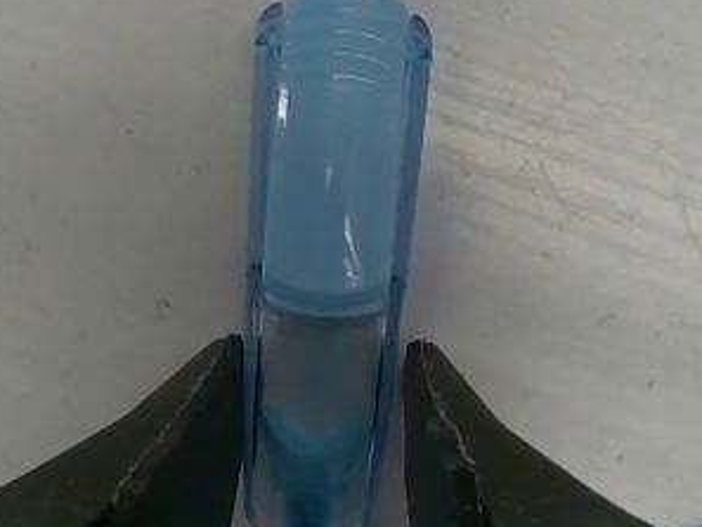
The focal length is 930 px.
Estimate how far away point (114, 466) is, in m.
0.093
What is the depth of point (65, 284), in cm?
15.0
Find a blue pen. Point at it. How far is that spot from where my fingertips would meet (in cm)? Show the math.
Where the fingertips would meet: at (322, 368), depth ≈ 14.9 cm
Blue pen: at (343, 50), depth ≈ 13.0 cm
Forward = object depth − fingertip depth = 13.0 − 14.9 = -1.9 cm
Right of the fingertips ≈ 0.4 cm
Down from the fingertips ≈ -4.7 cm
Straight-line distance = √(forward² + right² + down²) = √((-1.9)² + 0.4² + (-4.7)²) = 5.1 cm
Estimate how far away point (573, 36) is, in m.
0.147
